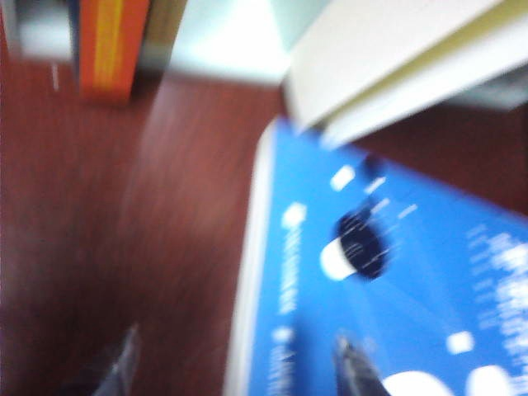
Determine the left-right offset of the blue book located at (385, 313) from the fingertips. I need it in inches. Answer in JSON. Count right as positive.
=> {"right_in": 2.4}
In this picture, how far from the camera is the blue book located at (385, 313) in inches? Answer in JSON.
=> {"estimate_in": 6.6}
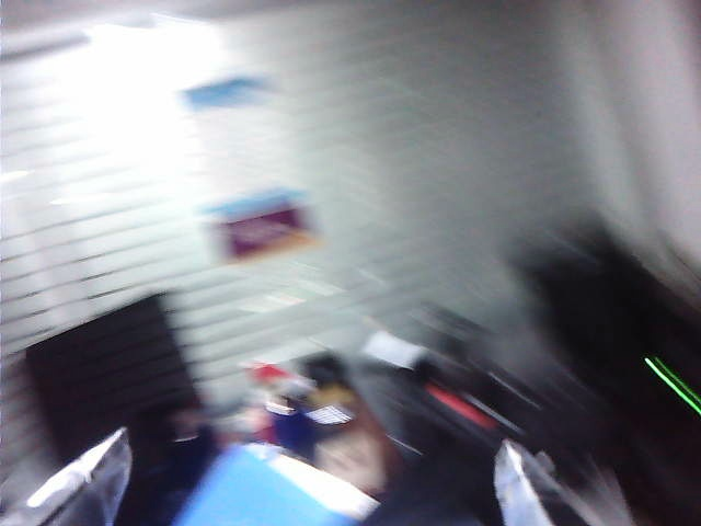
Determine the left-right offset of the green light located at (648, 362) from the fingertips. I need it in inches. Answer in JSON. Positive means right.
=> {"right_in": 6.3}
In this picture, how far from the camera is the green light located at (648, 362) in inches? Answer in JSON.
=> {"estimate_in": 10.4}
